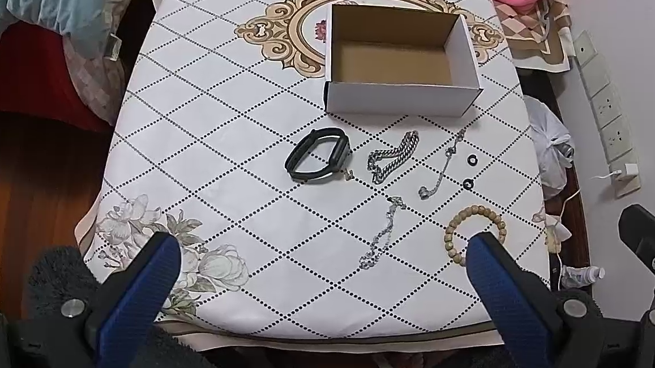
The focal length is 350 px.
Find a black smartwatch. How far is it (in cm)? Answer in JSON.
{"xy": [341, 150], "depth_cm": 37.3}
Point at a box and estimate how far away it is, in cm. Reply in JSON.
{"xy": [398, 60], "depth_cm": 46.2}
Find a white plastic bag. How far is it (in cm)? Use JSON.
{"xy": [552, 140], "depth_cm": 71.7}
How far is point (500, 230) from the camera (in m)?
0.36
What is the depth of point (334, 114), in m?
0.43
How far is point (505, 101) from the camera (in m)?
0.44
